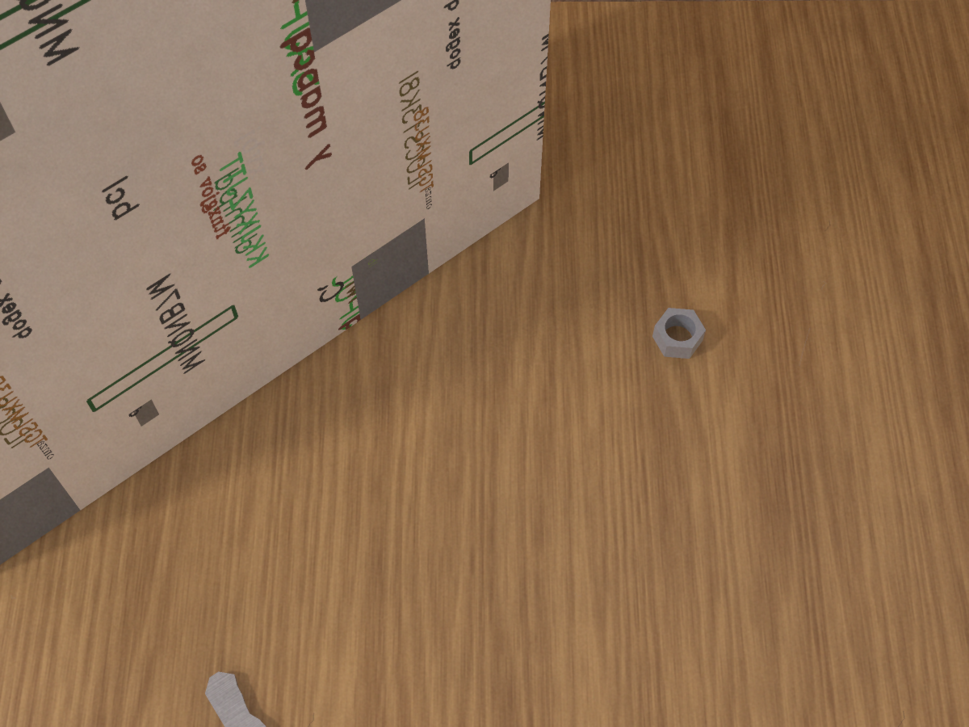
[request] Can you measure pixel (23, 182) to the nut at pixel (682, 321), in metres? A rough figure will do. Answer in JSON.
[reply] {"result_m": 0.20}
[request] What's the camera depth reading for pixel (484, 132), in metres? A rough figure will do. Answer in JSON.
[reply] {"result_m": 0.36}
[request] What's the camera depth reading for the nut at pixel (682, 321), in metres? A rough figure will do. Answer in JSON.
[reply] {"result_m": 0.39}
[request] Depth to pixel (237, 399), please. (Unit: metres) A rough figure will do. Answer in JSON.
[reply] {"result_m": 0.38}
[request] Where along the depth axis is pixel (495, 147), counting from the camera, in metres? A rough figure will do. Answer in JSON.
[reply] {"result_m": 0.37}
